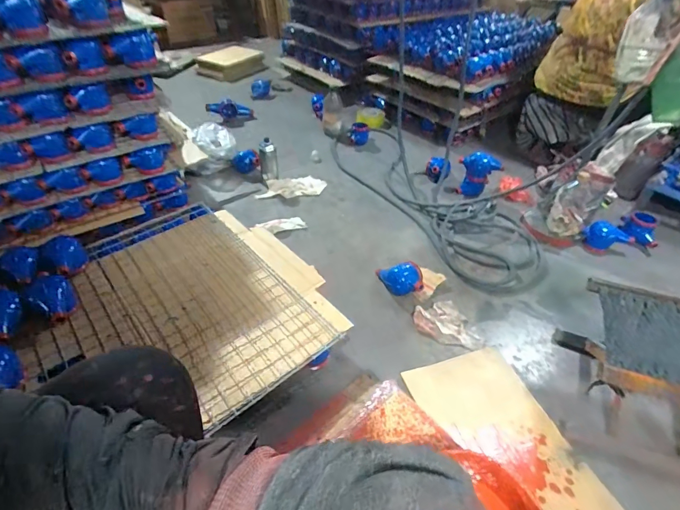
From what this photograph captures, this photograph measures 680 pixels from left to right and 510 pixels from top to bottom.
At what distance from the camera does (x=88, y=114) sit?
0.938 m

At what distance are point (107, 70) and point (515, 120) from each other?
5.350 ft

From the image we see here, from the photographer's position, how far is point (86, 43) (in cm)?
78.5

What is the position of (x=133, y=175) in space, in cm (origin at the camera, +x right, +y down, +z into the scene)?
(-58.4, -22.6, 108.7)

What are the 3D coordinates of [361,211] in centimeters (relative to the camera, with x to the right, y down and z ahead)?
(7.6, -15.5, 136.5)

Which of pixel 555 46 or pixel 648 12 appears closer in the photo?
pixel 648 12

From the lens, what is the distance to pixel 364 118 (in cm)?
173.9

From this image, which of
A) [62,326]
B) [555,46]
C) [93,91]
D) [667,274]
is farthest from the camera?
[555,46]

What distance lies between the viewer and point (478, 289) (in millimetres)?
1119

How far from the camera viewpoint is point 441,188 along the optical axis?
151.1cm

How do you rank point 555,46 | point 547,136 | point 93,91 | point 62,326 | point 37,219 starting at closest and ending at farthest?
point 62,326, point 93,91, point 37,219, point 555,46, point 547,136

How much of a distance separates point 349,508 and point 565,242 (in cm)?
134.0

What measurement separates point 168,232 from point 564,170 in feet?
4.074

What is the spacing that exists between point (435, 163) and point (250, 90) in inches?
40.04

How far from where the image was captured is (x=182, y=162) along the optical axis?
120.8 centimetres

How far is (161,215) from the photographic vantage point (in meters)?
1.192

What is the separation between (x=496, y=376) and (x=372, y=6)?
5.586 ft

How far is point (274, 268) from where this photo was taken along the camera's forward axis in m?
0.999

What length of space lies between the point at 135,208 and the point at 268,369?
72.4 cm

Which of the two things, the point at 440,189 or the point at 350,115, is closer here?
the point at 440,189

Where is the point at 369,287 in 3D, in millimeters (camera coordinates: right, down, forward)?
(91, 101, 1174)

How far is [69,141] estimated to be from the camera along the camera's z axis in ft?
3.104

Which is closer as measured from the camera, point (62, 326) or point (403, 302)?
point (62, 326)
